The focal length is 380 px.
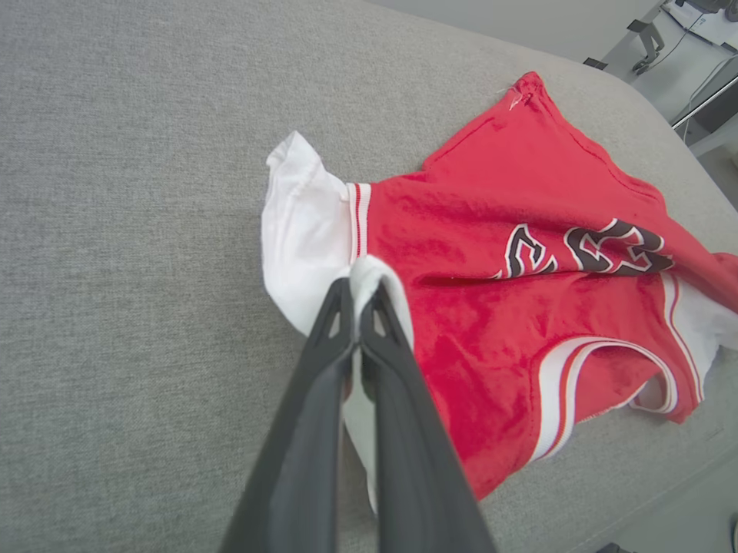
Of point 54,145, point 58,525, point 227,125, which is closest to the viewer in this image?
point 58,525

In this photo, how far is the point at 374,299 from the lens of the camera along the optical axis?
9.1cm

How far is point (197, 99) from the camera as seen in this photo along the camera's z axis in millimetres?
210

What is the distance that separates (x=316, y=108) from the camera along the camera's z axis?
0.24 meters

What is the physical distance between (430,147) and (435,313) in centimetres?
13.3

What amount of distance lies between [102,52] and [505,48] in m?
0.43

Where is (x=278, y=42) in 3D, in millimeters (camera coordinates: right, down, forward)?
(-66, -173, 265)

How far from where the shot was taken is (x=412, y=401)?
6.8cm

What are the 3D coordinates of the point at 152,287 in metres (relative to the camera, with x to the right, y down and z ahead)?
(-0.096, 0.005, 0.159)

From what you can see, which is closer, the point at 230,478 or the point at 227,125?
the point at 230,478

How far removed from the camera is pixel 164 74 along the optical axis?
0.21 m

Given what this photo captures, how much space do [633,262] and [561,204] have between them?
0.08 m

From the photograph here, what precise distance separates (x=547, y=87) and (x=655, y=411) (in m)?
0.34

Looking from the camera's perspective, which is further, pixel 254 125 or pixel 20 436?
pixel 254 125

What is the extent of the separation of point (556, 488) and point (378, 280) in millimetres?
196

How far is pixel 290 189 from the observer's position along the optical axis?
152 millimetres

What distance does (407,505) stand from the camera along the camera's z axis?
5.7cm

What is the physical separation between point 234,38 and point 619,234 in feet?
0.96

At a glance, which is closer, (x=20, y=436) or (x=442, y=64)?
(x=20, y=436)

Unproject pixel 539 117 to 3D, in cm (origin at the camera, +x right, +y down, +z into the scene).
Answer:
(15.8, -14.9, 35.2)

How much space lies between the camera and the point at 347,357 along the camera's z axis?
77 millimetres

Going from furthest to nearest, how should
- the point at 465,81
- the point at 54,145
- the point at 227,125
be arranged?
1. the point at 465,81
2. the point at 227,125
3. the point at 54,145

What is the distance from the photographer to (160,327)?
15.5 cm
